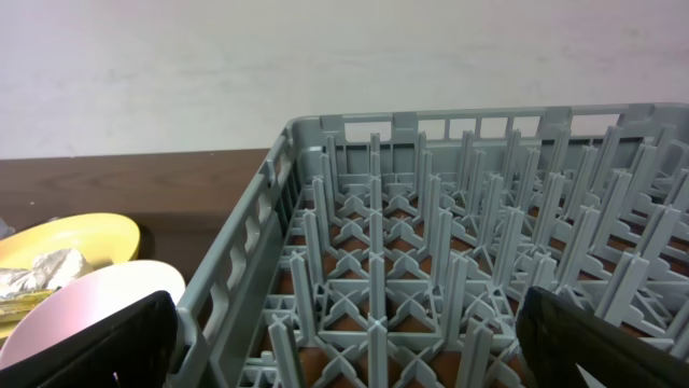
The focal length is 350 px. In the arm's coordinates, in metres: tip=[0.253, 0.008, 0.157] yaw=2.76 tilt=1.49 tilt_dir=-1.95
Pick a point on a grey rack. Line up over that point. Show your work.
Grey rack: pixel (398, 227)
Going straight down, the gripper lands: below the image
Error right in the image ~ 0.049 m
Error up in the image ~ 0.247 m
Image right, in the arm's axes = (cos(yaw), sin(yaw)) = (cos(2.76), sin(2.76)) = (-0.928, 0.372)
Image up, in the arm's axes = (-sin(yaw), cos(yaw)) = (-0.372, -0.928)
Move = error right * image right + error up * image up = 0.049 * (-0.928, 0.372) + 0.247 * (-0.372, -0.928) = (-0.137, -0.211) m
New position = tip + move = (0.253, 0.008) + (-0.137, -0.211) = (0.116, -0.203) m
Distance to move = sqrt((-0.137)**2 + (-0.211)**2) = 0.252 m
Lined up before moving (within 0.02 m)? 0.252 >= 0.02, so no
